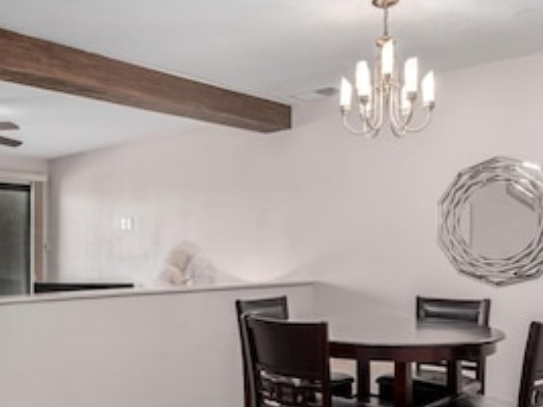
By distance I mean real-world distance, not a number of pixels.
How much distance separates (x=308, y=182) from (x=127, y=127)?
182cm

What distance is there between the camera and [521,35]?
349 centimetres

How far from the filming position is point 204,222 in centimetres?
550

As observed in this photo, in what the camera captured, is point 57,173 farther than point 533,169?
Yes

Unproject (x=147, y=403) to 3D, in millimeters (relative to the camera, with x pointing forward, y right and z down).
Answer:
(3559, -749, 1201)

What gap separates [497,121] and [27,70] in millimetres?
2752

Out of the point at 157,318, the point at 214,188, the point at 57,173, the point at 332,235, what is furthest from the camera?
the point at 57,173

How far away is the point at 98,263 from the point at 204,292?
2.86 metres

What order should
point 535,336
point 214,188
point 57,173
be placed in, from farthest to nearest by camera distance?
point 57,173 → point 214,188 → point 535,336

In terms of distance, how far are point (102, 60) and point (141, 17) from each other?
646mm

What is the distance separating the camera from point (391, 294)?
427 cm

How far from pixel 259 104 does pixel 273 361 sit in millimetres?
2613

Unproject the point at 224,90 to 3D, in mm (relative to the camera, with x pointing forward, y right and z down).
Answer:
(4377, -347, -786)

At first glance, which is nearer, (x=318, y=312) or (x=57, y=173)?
(x=318, y=312)

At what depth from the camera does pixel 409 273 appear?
4192 mm

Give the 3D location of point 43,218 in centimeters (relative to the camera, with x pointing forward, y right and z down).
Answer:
(712, -274, 19)

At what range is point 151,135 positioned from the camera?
5954 mm

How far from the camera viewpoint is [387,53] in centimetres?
272

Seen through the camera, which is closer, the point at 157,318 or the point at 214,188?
the point at 157,318

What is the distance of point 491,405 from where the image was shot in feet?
8.87

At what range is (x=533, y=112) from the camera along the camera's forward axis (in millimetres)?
3800

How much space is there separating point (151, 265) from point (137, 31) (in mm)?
3191

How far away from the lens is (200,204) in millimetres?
5561
